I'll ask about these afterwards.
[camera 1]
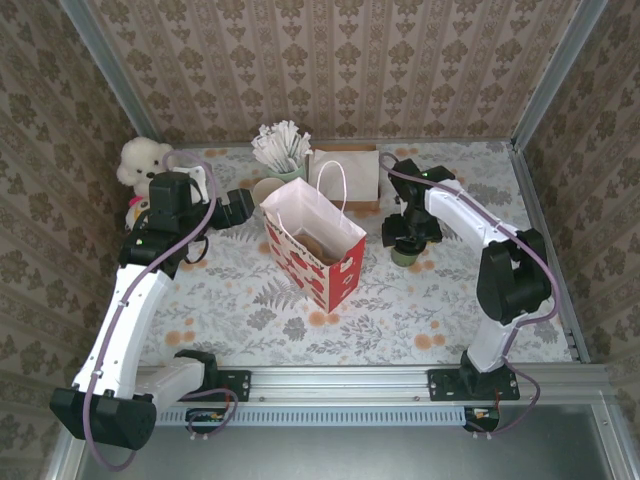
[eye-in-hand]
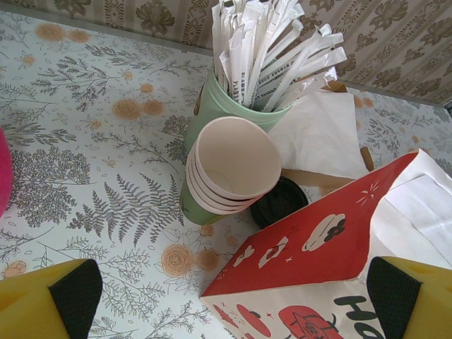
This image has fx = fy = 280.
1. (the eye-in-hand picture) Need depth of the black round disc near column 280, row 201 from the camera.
About 42.3 cm from the camera.
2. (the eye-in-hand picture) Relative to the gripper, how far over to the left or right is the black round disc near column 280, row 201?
It's 7.7 cm to the right.
